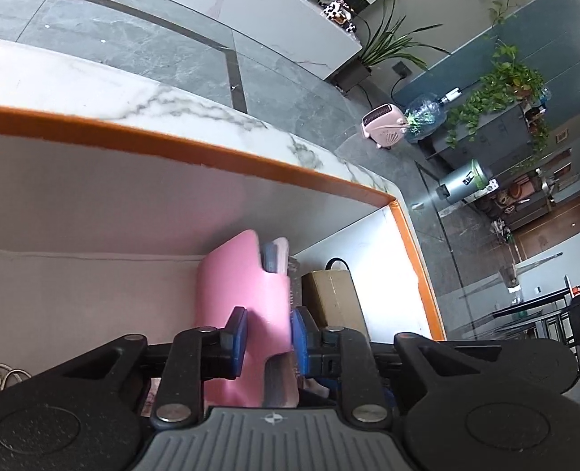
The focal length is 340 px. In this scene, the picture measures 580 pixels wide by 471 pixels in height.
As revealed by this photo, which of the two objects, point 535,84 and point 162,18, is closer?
point 162,18

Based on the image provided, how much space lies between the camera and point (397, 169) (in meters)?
2.242

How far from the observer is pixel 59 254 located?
0.534 ft

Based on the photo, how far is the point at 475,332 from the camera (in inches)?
87.79

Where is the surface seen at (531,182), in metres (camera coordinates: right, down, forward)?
(3.553, -0.763, 3.976)

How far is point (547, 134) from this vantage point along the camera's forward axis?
10.104 feet

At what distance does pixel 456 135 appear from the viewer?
2.818 metres

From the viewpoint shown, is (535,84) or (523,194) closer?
(535,84)

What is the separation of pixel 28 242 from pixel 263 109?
4.366 ft

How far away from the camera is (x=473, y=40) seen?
203.9cm

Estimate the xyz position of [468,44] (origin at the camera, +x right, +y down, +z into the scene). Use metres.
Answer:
(1.435, -1.501, 2.082)

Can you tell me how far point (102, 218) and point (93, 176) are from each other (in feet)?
0.124

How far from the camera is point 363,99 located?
2.360 meters

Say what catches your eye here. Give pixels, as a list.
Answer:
- marble counter (48, 84)
- pink case (240, 286)

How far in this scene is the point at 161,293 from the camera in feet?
0.671

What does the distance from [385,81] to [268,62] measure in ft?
4.292

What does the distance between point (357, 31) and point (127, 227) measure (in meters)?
2.267

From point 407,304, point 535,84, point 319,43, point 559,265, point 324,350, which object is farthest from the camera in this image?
point 559,265
